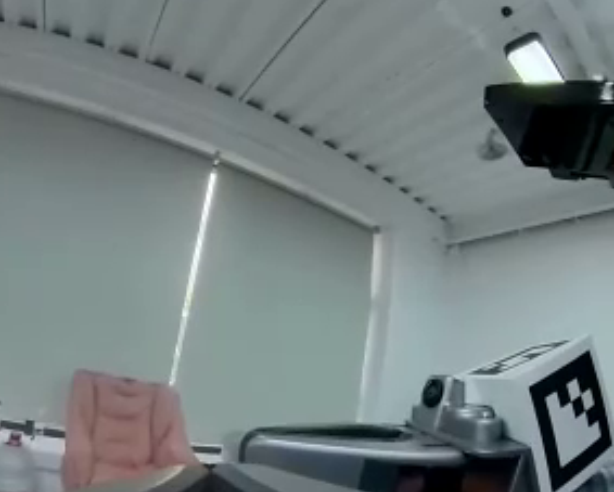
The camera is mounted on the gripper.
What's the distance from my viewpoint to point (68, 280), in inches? 59.9in
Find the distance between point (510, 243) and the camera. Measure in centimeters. 317.1cm
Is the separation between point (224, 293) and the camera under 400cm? yep
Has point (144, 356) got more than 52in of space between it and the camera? yep
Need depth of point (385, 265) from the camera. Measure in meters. 3.042m
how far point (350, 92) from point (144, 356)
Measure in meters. 2.111m
